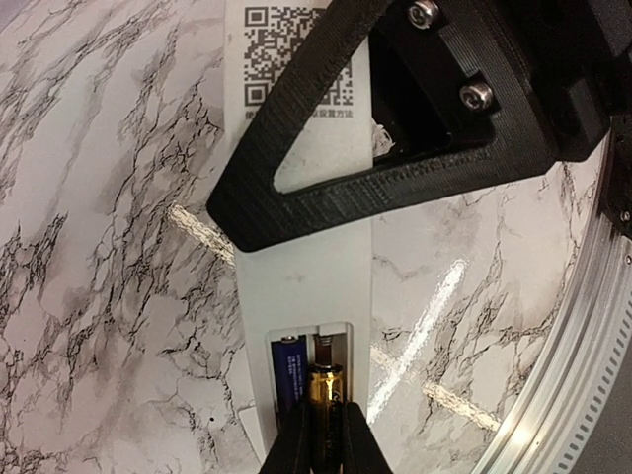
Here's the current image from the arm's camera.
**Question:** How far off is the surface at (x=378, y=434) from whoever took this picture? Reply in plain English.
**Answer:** Seen from the camera, the surface at (x=378, y=434) lies at a depth of 208 millimeters.

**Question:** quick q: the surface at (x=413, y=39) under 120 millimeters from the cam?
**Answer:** yes

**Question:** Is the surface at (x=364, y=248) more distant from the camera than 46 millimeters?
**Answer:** yes

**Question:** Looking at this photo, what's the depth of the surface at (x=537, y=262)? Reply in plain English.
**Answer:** In this image, the depth of the surface at (x=537, y=262) is roughly 242 millimeters.

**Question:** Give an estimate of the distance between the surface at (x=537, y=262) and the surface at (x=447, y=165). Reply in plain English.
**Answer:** The distance separating the surface at (x=537, y=262) and the surface at (x=447, y=165) is roughly 236 millimeters.

